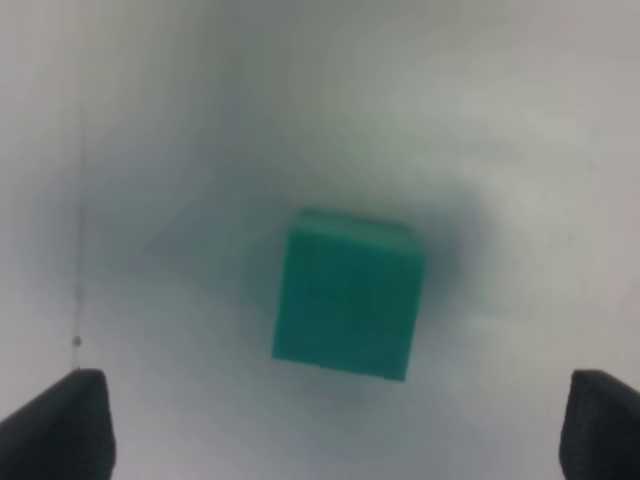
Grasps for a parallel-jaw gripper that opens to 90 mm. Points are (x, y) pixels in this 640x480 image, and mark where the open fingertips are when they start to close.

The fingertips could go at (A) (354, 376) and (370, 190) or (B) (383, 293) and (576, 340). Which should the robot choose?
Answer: A

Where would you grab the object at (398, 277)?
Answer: [[254, 267], [446, 304]]

